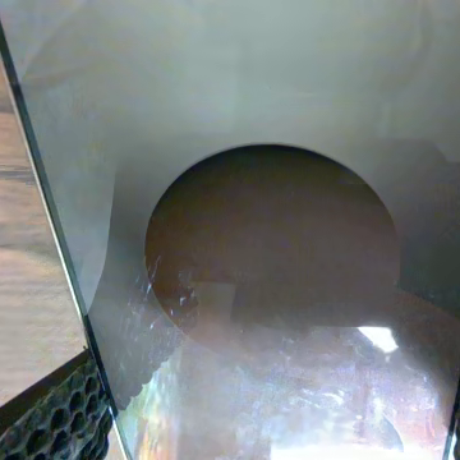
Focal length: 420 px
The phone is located 56 mm from the end effector's fingertips.
